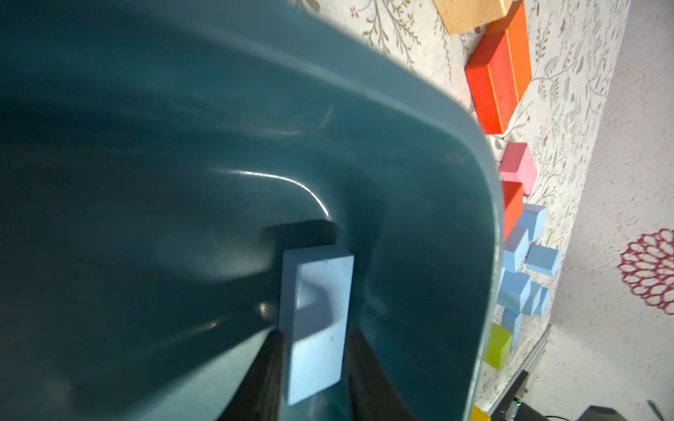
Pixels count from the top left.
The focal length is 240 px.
The blue cube at column 516, row 246: how far in front of the fingers, along the direction the hand points (meters)? Digits only.
0.116

Robot, how far are your fingertips from the light blue building block at column 544, row 258 (meters)? Digits only.
0.379

Is the blue cube at column 516, row 246 left or right of the robot hand?
right

